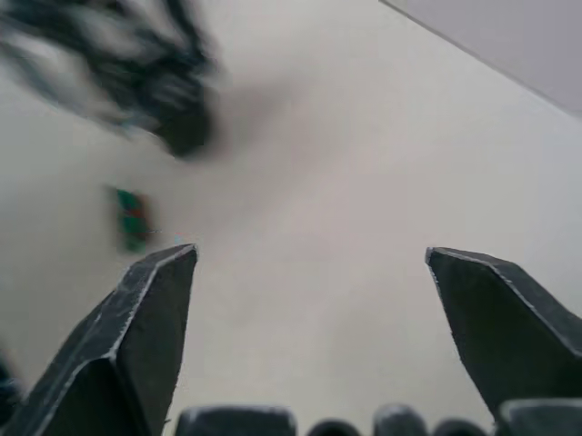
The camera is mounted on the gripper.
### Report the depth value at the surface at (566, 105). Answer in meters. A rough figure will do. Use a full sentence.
The surface at (566, 105) has a depth from the camera of 0.26 meters.

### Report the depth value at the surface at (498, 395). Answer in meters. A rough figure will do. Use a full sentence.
The surface at (498, 395) has a depth from the camera of 0.07 meters.

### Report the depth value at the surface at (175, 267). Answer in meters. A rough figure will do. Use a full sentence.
The surface at (175, 267) has a depth from the camera of 0.08 meters.

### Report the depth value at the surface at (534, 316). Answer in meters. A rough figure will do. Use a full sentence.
The surface at (534, 316) has a depth from the camera of 0.06 meters.

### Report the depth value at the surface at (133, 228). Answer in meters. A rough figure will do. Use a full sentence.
The surface at (133, 228) has a depth from the camera of 0.24 meters.

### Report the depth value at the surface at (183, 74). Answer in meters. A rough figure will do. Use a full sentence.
The surface at (183, 74) has a depth from the camera of 0.23 meters.

